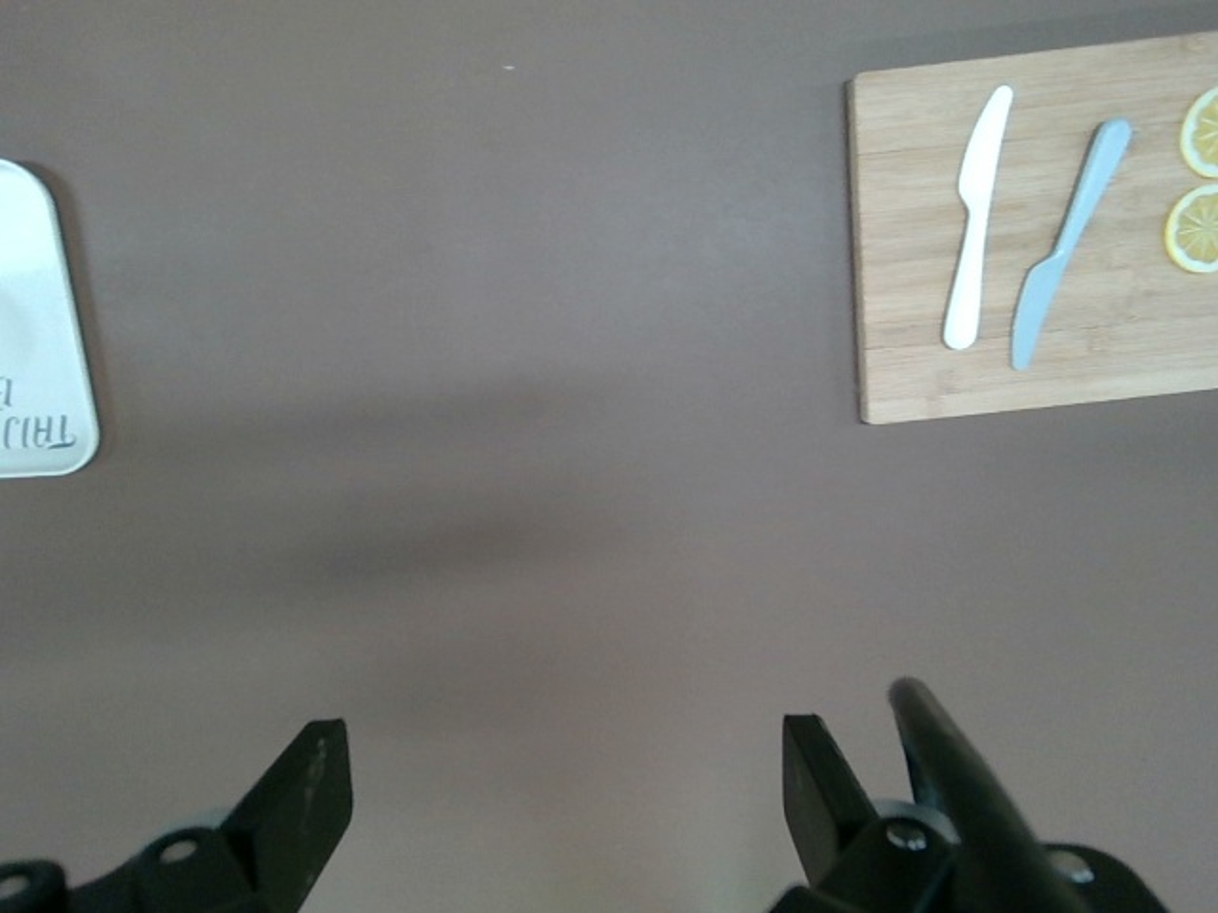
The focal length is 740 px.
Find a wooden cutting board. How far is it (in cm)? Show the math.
Location: (1131, 328)
Edge pixels: (1022, 55), (1057, 403)
Size in the image = sqrt((1057 - 1022)^2 + (403 - 55)^2) = 350 px
True size ≈ 23.7 cm
Distance = focal length * true size / size in the image = 740 * 23.7 / 350 = 50.1 cm
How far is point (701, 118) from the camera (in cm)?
49.9
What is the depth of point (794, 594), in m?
0.57
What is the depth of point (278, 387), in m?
0.54
